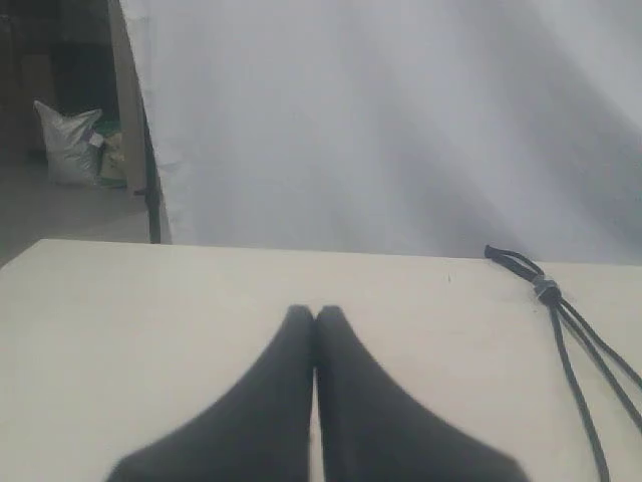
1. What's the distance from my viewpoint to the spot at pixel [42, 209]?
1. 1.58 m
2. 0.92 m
1.
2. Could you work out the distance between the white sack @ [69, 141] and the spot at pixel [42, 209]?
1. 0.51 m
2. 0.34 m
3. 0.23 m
2.
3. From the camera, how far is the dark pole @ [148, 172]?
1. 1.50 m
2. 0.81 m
2.
